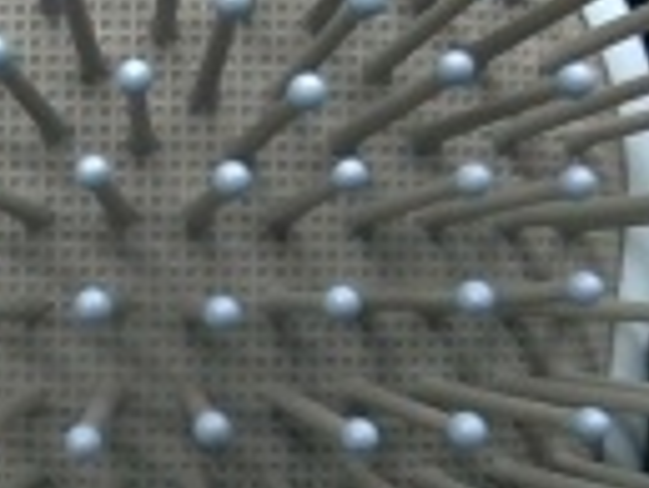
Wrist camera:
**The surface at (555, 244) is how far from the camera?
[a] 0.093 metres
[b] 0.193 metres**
a

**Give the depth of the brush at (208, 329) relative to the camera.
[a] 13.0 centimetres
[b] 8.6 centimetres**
b

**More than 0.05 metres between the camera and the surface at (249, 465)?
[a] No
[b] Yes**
b

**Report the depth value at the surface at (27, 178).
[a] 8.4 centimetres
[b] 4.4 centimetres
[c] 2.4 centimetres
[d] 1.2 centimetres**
a

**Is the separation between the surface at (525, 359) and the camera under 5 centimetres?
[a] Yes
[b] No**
b

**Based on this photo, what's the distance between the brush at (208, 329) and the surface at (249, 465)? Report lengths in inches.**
0.4 inches.

